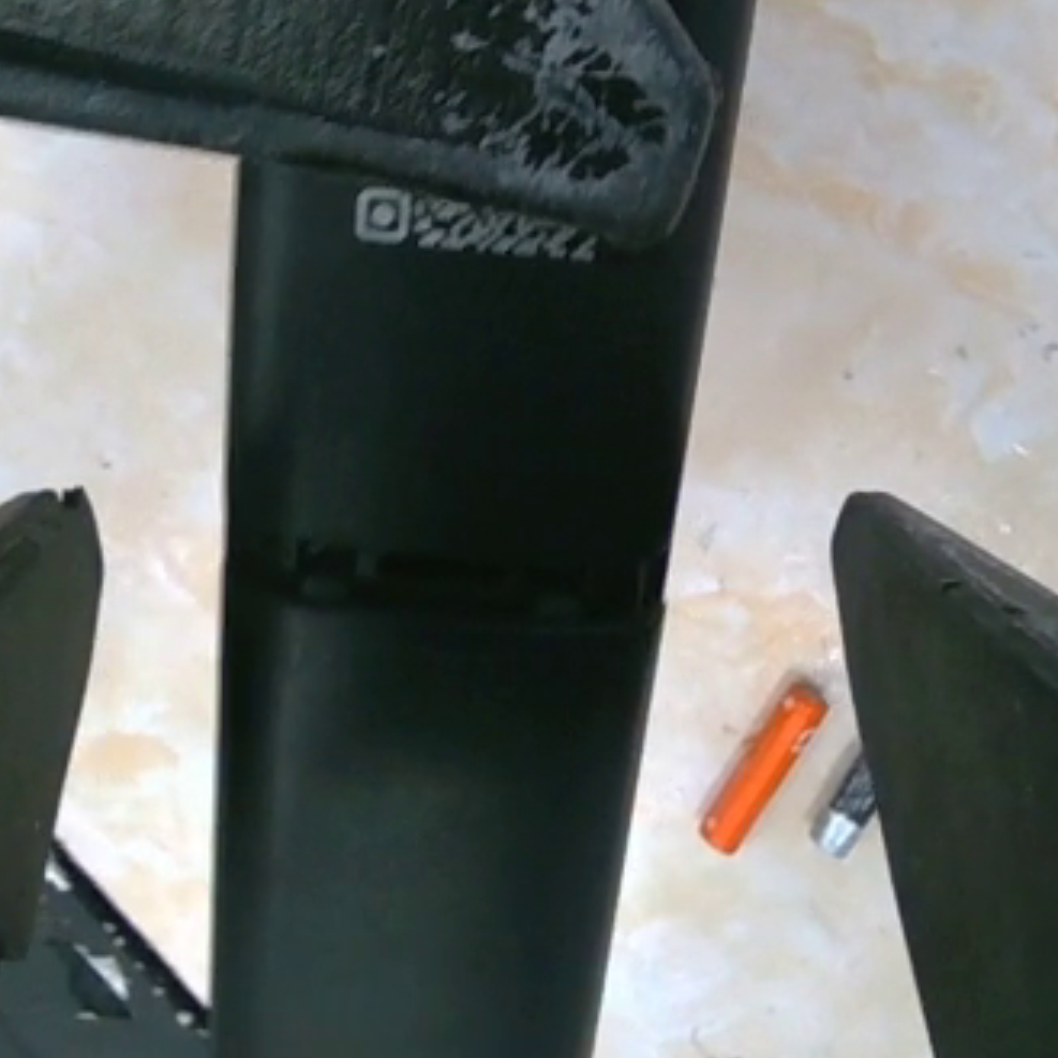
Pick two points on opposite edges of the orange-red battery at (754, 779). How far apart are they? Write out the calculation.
Real span ≈ 4.4 cm
Edge pixels: (711, 846), (812, 690)
Apparent span = √((812 - 711)² + (846 - 690)²) = 186 px
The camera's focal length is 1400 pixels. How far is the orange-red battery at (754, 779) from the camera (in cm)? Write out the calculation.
Depth = focal length · real span / apparent span = 1400 · 4.4 / 186 = 33.1 cm
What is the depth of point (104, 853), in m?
0.352
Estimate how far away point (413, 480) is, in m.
0.116
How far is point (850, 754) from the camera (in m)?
0.326
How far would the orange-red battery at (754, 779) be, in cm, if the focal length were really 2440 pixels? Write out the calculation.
Depth = focal length · real span / apparent span = 2440 · 4.4 / 186 = 57.7 cm
